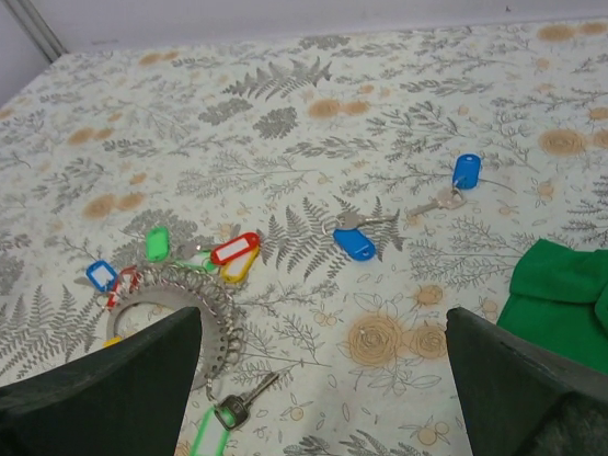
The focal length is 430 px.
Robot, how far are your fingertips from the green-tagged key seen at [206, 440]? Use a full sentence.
From the end effector fingertips to the green-tagged key seen at [206, 440] it is 20.2 centimetres.

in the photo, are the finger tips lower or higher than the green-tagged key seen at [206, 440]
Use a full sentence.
The finger tips are higher in the photo.

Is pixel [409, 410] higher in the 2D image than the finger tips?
No.

